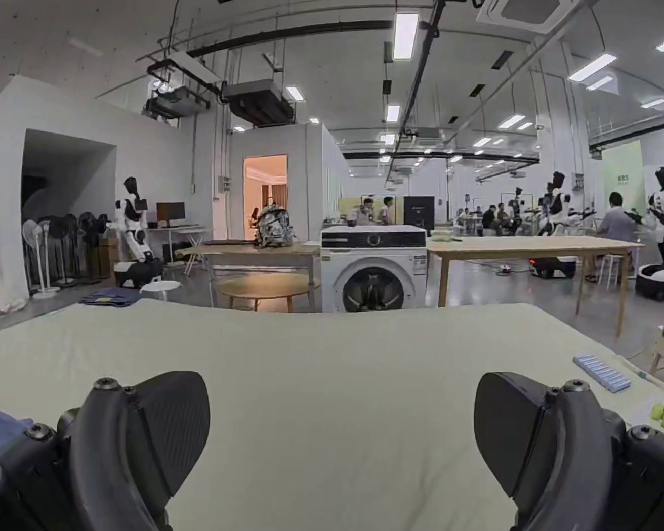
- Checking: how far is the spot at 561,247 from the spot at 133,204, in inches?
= 185.4
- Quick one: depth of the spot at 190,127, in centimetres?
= 578.2
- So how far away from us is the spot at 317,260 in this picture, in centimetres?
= 168.3
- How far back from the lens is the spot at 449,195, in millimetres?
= 7819
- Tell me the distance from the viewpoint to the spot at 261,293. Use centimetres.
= 191.5
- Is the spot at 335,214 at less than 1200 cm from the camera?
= yes
